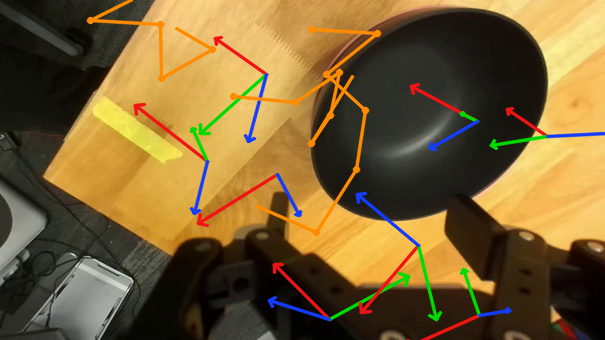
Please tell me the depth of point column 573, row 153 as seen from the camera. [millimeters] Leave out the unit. 345
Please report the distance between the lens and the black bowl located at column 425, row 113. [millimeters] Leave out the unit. 306
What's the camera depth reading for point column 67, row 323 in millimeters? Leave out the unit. 1253
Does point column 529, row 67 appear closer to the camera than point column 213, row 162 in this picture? Yes
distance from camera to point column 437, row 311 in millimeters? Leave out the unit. 87
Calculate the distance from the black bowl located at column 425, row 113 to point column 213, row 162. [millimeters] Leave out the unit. 213
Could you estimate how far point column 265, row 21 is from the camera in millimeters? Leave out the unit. 294
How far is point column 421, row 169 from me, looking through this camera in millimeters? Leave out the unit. 313
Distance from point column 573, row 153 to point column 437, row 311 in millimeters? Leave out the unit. 352
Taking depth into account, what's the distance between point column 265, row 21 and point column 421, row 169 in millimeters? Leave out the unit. 188
